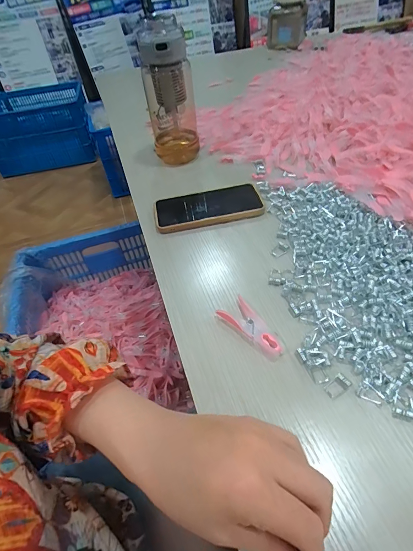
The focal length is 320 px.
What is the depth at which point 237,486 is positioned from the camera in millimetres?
176

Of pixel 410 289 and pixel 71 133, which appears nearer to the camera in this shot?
pixel 410 289

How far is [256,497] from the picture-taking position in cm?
17.3

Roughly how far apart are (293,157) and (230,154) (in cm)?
11.2

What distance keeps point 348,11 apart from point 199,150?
240.1cm

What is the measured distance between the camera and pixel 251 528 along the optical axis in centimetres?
19.0

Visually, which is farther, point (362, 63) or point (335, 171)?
point (362, 63)

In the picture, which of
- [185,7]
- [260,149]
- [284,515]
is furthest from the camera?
[185,7]

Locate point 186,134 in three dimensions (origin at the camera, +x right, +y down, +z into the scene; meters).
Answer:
(-0.036, -0.256, 0.582)

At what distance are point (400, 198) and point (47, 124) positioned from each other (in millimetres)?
2307

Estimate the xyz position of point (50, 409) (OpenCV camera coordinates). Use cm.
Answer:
(-12.5, 10.8, 25.7)

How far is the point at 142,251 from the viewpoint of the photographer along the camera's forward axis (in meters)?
1.110

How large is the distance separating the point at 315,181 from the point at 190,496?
0.452 m

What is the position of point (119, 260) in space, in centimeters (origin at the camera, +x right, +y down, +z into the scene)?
(-30.0, -5.2, 110.6)

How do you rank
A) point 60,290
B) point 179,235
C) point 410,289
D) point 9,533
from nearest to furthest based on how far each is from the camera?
point 9,533
point 410,289
point 179,235
point 60,290

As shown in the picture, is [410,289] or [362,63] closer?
[410,289]

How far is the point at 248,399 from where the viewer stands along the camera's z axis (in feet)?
0.970

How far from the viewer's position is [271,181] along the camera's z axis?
0.508m

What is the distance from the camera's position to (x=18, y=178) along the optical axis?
2.109 meters

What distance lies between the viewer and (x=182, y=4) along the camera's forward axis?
209.8 centimetres

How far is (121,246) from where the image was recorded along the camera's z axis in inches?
41.95

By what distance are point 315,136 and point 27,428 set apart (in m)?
0.605

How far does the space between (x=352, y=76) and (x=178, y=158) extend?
510 millimetres
